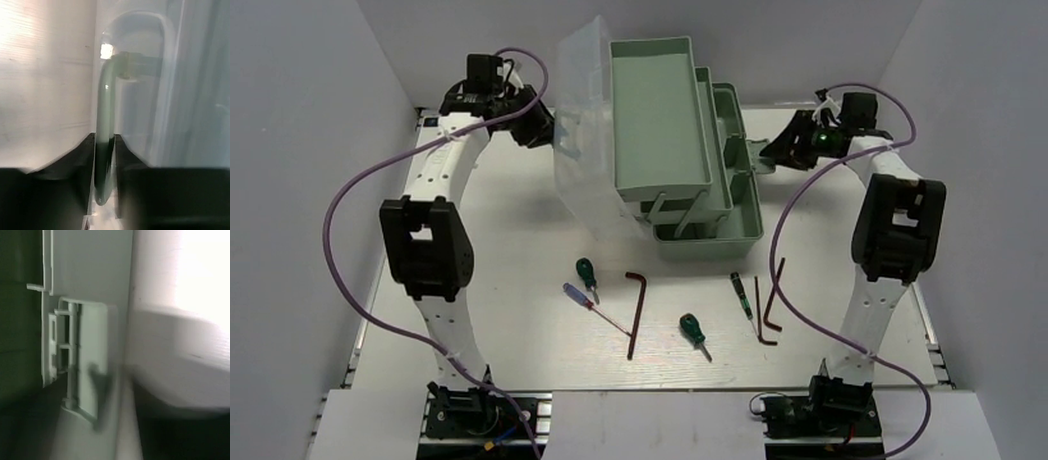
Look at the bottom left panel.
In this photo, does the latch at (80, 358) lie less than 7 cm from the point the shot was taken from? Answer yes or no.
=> no
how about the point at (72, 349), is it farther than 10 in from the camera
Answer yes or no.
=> no
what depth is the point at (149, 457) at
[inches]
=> 2.6 in or so.
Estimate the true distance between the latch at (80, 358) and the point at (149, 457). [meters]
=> The distance is about 0.100 m.
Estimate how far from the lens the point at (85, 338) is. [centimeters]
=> About 14.9 cm.
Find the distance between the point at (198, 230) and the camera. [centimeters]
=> 18.0 cm.
